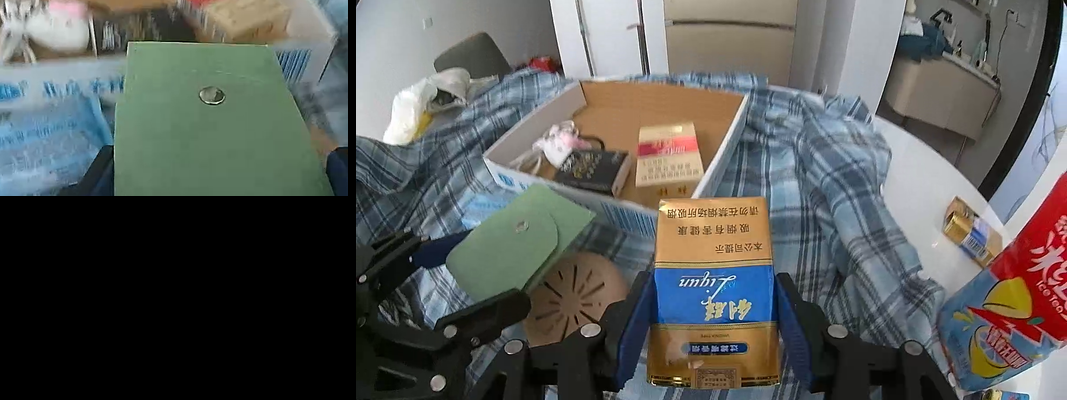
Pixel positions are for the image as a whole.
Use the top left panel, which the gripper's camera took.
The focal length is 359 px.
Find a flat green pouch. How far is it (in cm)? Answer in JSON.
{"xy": [215, 190], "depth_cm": 10.6}
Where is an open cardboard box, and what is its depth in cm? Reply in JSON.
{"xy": [23, 87], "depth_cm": 17.5}
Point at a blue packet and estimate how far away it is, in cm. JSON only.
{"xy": [29, 154], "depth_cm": 14.3}
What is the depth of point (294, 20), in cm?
26.2
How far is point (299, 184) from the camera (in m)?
0.109
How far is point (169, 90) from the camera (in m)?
0.135
